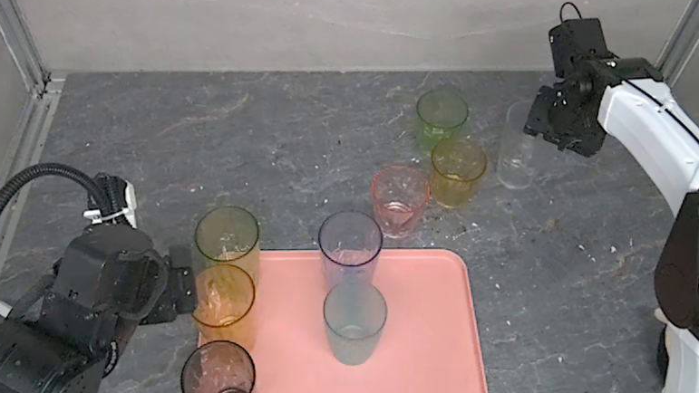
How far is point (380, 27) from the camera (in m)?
1.201
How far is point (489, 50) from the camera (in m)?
1.224
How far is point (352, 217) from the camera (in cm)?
86.5
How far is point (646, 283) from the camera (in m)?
0.969
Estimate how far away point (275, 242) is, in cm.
100.9
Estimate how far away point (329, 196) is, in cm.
106.2
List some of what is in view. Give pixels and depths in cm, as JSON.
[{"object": "pink glass", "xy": [399, 199], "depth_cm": 104.4}, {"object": "pink tray", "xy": [428, 379], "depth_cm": 90.2}, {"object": "short yellow glass", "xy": [454, 161], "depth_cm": 104.2}, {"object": "clear glass", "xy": [517, 160], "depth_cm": 101.7}, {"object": "tall blue glass", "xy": [343, 234], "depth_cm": 85.3}, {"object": "tall dark grey glass", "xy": [218, 387], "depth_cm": 83.4}]
